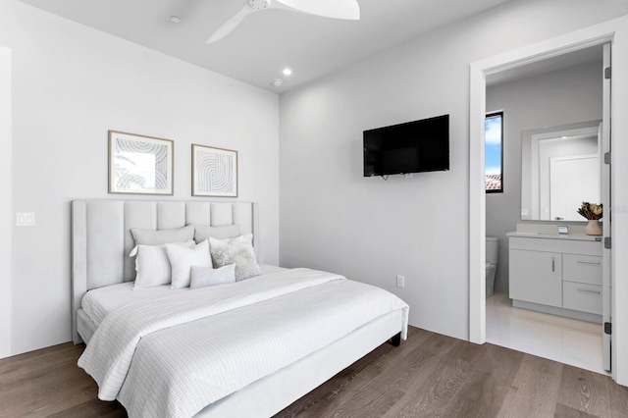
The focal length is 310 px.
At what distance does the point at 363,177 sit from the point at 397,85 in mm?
1001

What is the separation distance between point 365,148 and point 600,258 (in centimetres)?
259

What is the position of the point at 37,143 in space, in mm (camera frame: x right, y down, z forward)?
(-2287, -540, 2592)

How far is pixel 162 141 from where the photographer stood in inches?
130

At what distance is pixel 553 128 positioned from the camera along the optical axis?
374 centimetres

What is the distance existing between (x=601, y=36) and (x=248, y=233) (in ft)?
12.0

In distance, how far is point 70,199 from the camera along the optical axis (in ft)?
8.98

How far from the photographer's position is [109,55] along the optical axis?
2.95 m

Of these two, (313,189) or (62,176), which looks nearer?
(62,176)

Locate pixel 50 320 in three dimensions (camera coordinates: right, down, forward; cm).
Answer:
(-224, 95, 266)

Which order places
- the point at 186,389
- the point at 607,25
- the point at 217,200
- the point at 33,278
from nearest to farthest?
the point at 186,389 → the point at 607,25 → the point at 33,278 → the point at 217,200

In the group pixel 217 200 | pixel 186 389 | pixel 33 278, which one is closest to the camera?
pixel 186 389

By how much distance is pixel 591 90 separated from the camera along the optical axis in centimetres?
346

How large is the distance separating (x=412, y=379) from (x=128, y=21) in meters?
3.68

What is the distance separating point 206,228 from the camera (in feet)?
11.2

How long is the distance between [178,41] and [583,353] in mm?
4511

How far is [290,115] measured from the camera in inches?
170

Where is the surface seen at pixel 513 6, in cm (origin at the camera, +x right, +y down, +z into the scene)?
(157, -159, 246)

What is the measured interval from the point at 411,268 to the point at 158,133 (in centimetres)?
295

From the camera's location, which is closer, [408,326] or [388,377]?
[388,377]

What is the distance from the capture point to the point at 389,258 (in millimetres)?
3275

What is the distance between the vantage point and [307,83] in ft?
13.4

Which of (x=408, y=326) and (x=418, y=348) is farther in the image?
(x=408, y=326)
